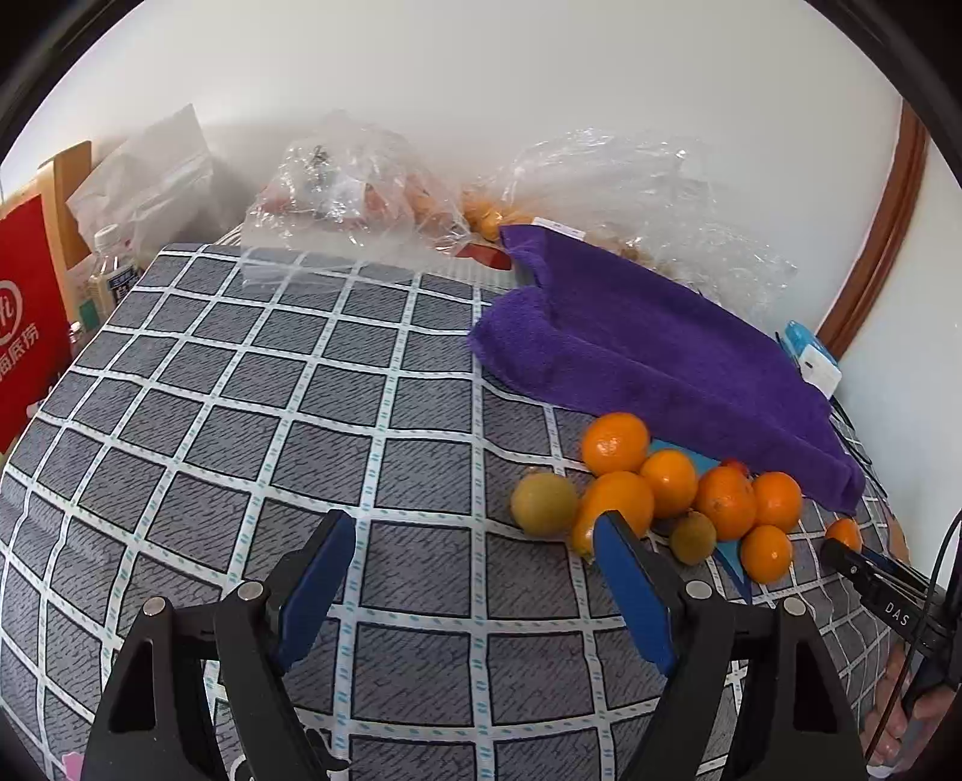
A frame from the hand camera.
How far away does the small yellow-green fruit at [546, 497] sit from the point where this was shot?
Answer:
Roughly 13.2 centimetres
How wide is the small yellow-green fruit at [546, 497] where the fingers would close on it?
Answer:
Roughly 2.6 centimetres
